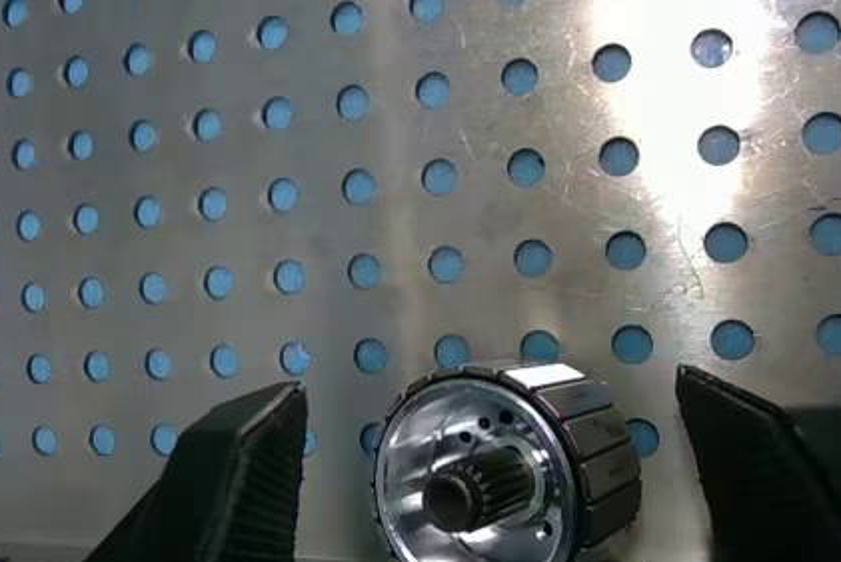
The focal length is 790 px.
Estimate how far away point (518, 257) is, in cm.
13.9
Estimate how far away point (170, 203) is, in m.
0.16
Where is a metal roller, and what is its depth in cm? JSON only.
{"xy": [504, 487], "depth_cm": 11.2}
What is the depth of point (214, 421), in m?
0.10
